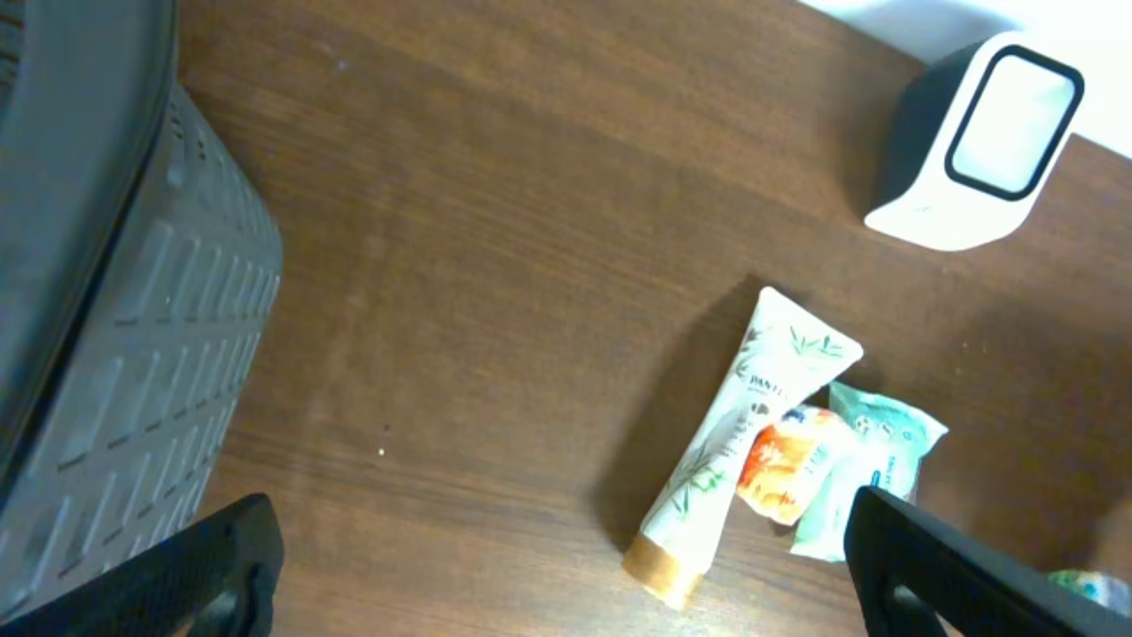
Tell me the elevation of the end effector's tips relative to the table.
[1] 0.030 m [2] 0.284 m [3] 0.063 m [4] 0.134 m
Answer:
2
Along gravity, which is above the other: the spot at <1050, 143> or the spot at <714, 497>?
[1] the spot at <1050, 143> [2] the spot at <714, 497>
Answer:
1
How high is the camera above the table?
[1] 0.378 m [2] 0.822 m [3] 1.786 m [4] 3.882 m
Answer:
1
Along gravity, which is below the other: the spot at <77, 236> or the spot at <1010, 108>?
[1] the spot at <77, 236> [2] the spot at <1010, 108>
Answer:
2
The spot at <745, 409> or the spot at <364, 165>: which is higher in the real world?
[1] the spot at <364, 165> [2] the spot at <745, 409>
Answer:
2
